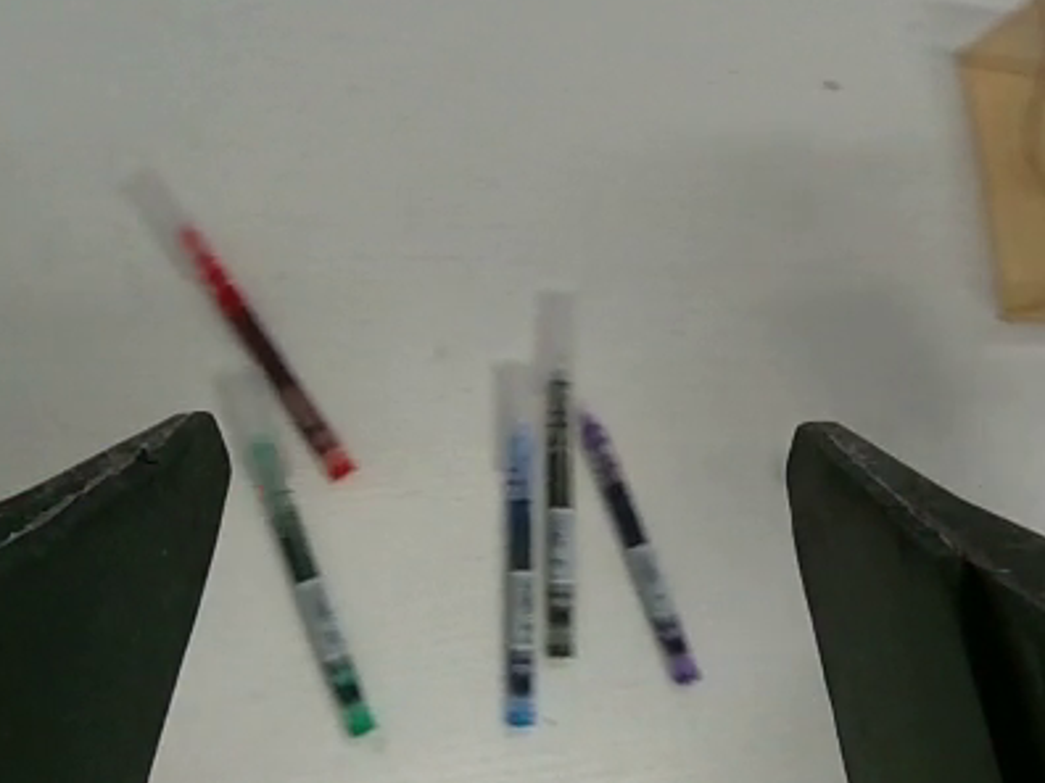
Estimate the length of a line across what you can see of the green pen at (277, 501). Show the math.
Actual size ~ 13.9 cm
Endpoints: (237, 374), (351, 734)
Size in the image = sqrt((351 - 237)**2 + (734 - 374)**2) = 378 px
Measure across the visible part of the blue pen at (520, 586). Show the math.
Actual size ~ 14.1 cm
Endpoints: (512, 364), (525, 725)
Size in the image = sqrt((525 - 512)**2 + (725 - 364)**2) = 361 px
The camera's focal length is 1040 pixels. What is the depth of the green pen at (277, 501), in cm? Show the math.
Depth = focal length * actual size / size in the image = 1040 * 13.9 / 378 = 38.2 cm
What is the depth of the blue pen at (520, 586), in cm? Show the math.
Depth = focal length * actual size / size in the image = 1040 * 14.1 / 361 = 40.6 cm
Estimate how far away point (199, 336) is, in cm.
39.4
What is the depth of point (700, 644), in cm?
42.8
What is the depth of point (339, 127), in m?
0.434
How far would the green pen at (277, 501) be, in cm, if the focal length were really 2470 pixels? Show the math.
Depth = focal length * actual size / size in the image = 2470 * 13.9 / 378 = 90.8 cm
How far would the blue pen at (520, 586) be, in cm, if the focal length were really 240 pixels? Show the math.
Depth = focal length * actual size / size in the image = 240 * 14.1 / 361 = 9.4 cm
